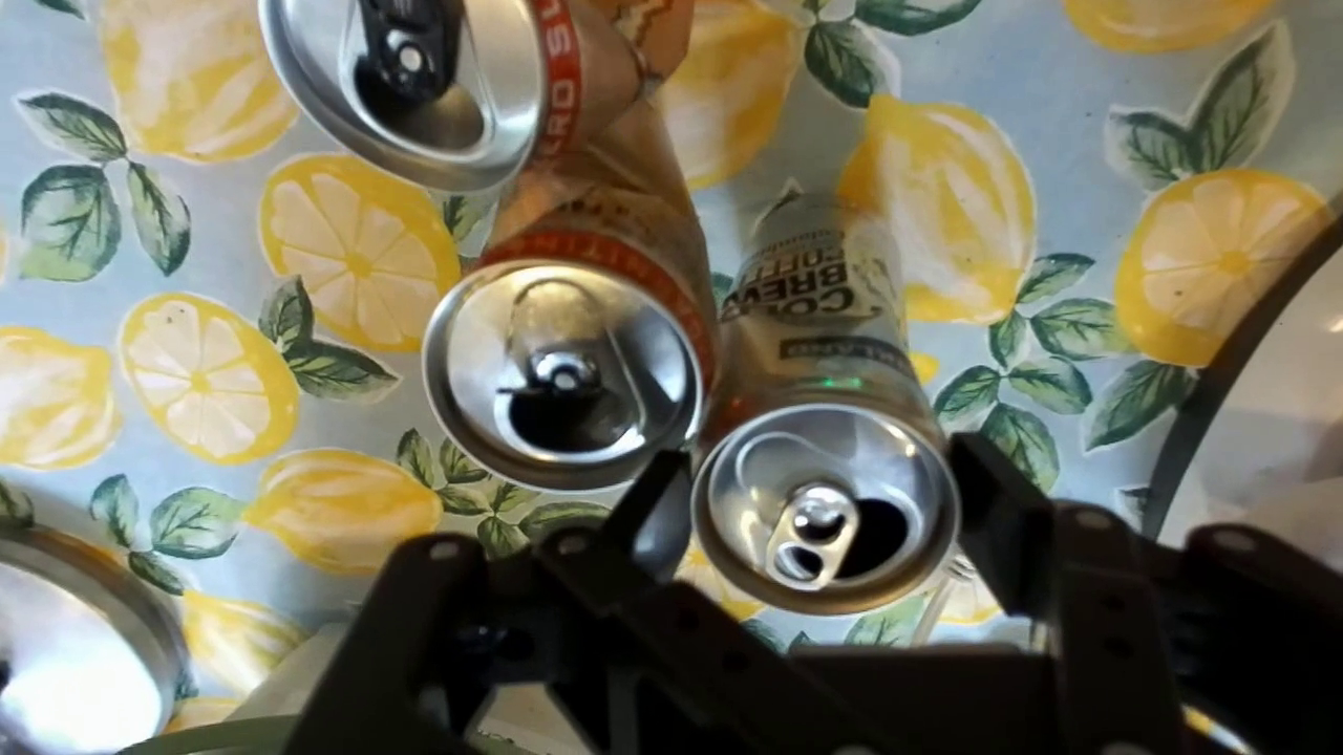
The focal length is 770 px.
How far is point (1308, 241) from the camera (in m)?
0.278
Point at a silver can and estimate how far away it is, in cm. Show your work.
Position in the image: (827, 501)
Edges: (704, 435), (916, 382)
Apparent size = √((916 - 704)² + (435 - 382)²) = 219 px
Real size ≈ 4.5 cm
Distance = focal length · real size / apparent size = 770 · 4.5 / 219 = 15.8 cm
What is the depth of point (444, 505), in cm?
35.1
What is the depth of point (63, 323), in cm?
32.2
